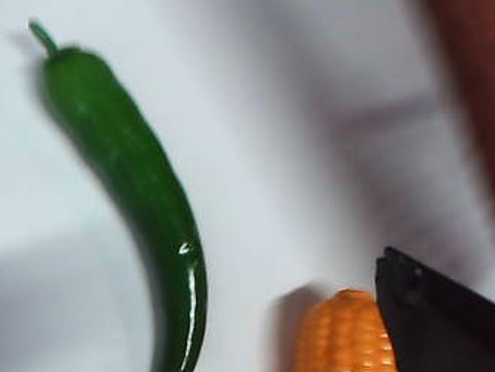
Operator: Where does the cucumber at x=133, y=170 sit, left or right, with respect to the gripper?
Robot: From what I can see, left.
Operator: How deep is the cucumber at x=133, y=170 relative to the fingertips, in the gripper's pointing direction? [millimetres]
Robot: Roughly 147 millimetres ahead of the tips.
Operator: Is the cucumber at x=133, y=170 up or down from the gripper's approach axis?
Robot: Shift down.
